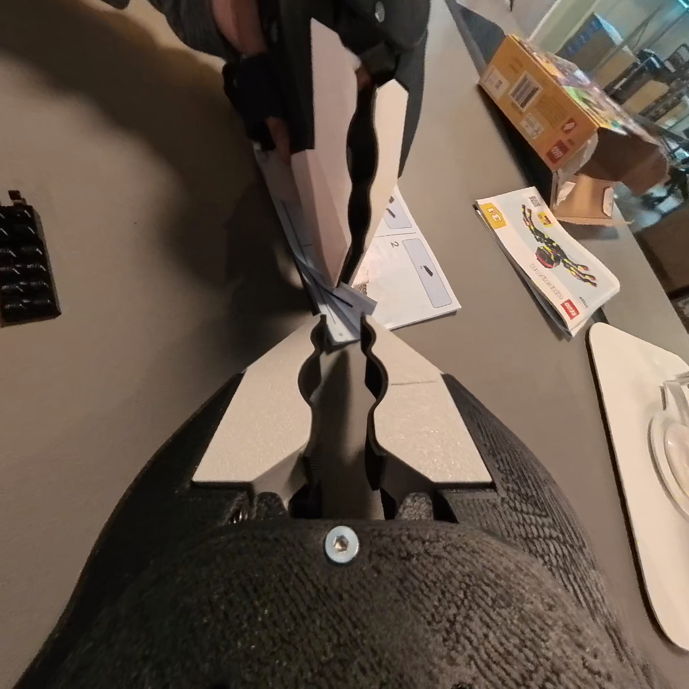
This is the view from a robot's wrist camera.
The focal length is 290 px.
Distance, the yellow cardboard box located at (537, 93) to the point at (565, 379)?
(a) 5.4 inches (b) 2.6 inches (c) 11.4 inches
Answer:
(c) 11.4 inches
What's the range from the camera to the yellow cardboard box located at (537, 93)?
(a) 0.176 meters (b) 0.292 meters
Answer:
(b) 0.292 meters
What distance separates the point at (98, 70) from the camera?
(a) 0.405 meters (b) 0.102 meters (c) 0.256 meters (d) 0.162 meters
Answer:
(d) 0.162 meters
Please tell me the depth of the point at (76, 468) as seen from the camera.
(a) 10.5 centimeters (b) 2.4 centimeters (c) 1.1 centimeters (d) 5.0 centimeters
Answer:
(a) 10.5 centimeters
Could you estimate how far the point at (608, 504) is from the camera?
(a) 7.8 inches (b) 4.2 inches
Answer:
(a) 7.8 inches
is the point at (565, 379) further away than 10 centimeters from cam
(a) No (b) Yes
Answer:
(b) Yes
